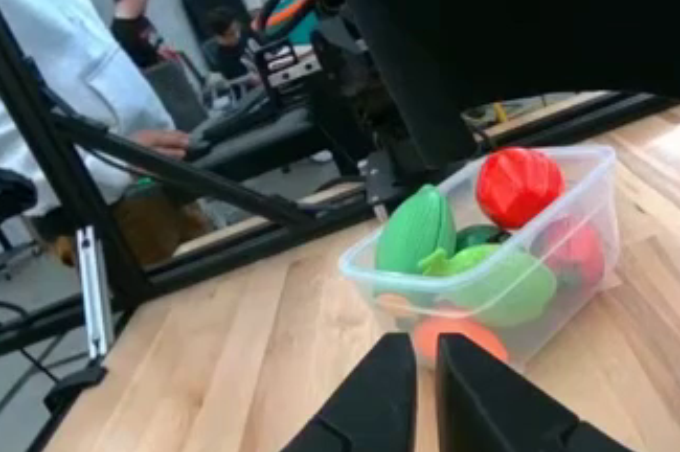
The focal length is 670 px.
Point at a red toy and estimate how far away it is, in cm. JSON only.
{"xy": [519, 187], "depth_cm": 44.2}
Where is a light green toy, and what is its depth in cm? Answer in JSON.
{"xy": [509, 298], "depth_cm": 37.5}
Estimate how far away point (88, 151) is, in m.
0.760
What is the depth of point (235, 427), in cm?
46.3
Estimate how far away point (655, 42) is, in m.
0.274
